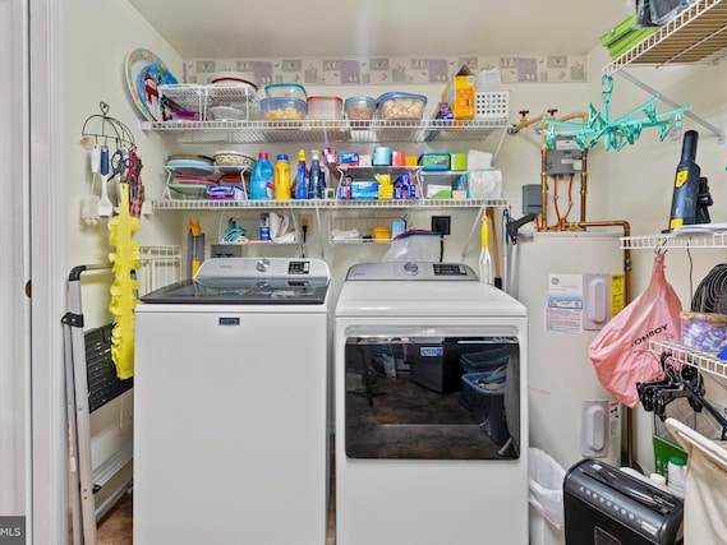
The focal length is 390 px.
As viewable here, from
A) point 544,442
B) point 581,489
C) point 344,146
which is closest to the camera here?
point 581,489

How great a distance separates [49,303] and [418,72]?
88.7 inches

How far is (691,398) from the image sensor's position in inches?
47.9

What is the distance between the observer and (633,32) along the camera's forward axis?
4.62 feet

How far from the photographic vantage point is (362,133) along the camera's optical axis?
2.21 meters

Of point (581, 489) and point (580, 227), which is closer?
point (581, 489)

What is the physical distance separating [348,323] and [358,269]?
74cm

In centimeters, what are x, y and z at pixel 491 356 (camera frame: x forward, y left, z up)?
(147, -47, -31)

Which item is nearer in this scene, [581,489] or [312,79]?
[581,489]

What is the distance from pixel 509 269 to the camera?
2.14m

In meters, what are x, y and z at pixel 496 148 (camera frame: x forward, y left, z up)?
(2.41, -0.80, 0.75)

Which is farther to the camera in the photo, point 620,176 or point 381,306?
point 620,176

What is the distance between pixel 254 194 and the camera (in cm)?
211

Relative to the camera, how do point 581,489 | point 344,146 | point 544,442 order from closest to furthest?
point 581,489, point 544,442, point 344,146

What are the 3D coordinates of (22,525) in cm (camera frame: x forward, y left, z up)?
(144, 130, -96)

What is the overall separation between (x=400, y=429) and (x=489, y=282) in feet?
3.39

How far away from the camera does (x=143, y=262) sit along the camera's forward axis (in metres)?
1.97

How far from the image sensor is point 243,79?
6.59 feet

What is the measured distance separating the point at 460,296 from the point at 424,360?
35 centimetres

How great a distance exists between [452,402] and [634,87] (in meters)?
1.80

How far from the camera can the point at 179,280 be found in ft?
7.81

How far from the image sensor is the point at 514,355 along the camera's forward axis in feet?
4.83

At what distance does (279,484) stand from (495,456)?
2.68 feet
